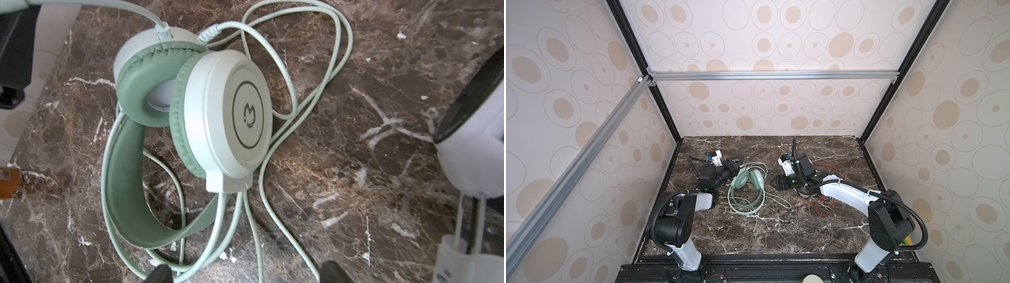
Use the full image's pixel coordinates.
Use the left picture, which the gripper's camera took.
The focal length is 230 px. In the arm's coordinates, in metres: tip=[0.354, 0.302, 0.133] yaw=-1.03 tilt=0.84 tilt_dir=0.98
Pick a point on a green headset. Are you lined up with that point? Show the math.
Green headset: pixel (221, 113)
Spot straight below the gripper: (302, 241)
Offset right in the picture ~ -0.025 m
Offset up in the picture ~ 0.079 m
Picture right, in the arm's axes = (cos(yaw), sin(yaw)) = (cos(-1.03), sin(-1.03)) = (0.515, -0.857)
Picture up, in the arm's axes = (-sin(yaw), cos(yaw)) = (0.857, 0.515)
Move = offset right * picture right + offset up * picture up = -0.025 * (0.515, -0.857) + 0.079 * (0.857, 0.515) = (0.055, 0.062) m
Goal = tip + move = (0.354, 0.302) + (0.055, 0.062) = (0.409, 0.364) m
Length of the move = sqrt(0.055**2 + 0.062**2) = 0.083 m
Lined up (within 0.02 m)? 0.083 >= 0.02, so no
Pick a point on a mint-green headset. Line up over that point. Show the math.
Mint-green headset: pixel (193, 128)
Spot straight below the gripper: (302, 241)
Offset right in the picture ~ -0.040 m
Offset up in the picture ~ 0.071 m
Picture right, in the arm's axes = (cos(yaw), sin(yaw)) = (cos(-1.03), sin(-1.03)) = (0.515, -0.857)
Picture up, in the arm's axes = (-sin(yaw), cos(yaw)) = (0.857, 0.515)
Move = offset right * picture right + offset up * picture up = -0.040 * (0.515, -0.857) + 0.071 * (0.857, 0.515) = (0.040, 0.071) m
Goal = tip + move = (0.354, 0.302) + (0.040, 0.071) = (0.394, 0.373) m
Length of the move = sqrt(0.040**2 + 0.071**2) = 0.081 m
Already lined up (within 0.02 m)? 0.081 >= 0.02, so no
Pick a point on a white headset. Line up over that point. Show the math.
White headset: pixel (501, 128)
Spot straight below the gripper: (302, 241)
Offset right in the picture ~ 0.107 m
Offset up in the picture ~ 0.056 m
Picture right, in the arm's axes = (cos(yaw), sin(yaw)) = (cos(-1.03), sin(-1.03)) = (0.515, -0.857)
Picture up, in the arm's axes = (-sin(yaw), cos(yaw)) = (0.857, 0.515)
Move = offset right * picture right + offset up * picture up = 0.107 * (0.515, -0.857) + 0.056 * (0.857, 0.515) = (0.103, -0.063) m
Goal = tip + move = (0.354, 0.302) + (0.103, -0.063) = (0.457, 0.239) m
Length of the move = sqrt(0.103**2 + (-0.063)**2) = 0.121 m
Already lined up (within 0.02 m)? 0.121 >= 0.02, so no
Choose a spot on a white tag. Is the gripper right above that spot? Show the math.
White tag: pixel (469, 281)
Spot straight below the gripper: (302, 241)
Offset right in the picture ~ 0.090 m
Offset up in the picture ~ -0.006 m
Picture right, in the arm's axes = (cos(yaw), sin(yaw)) = (cos(-1.03), sin(-1.03)) = (0.515, -0.857)
Picture up, in the arm's axes = (-sin(yaw), cos(yaw)) = (0.857, 0.515)
Move = offset right * picture right + offset up * picture up = 0.090 * (0.515, -0.857) + (-0.006) * (0.857, 0.515) = (0.041, -0.080) m
Goal = tip + move = (0.354, 0.302) + (0.041, -0.080) = (0.395, 0.222) m
Length of the move = sqrt(0.041**2 + (-0.080)**2) = 0.090 m
Lined up (within 0.02 m)? 0.090 >= 0.02, so no
